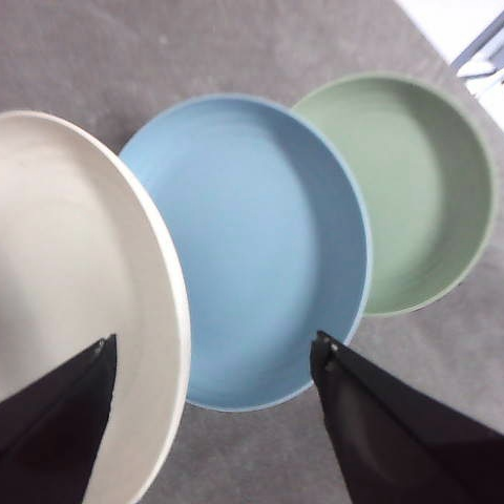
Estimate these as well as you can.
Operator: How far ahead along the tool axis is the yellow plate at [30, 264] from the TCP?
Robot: 12.8 centimeters.
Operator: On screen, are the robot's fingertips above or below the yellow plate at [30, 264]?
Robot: Below.
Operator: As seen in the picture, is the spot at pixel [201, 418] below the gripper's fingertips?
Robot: Yes.
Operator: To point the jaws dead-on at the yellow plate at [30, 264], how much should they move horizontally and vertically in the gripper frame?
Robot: Left by 10.1 centimeters and down by 2.6 centimeters.
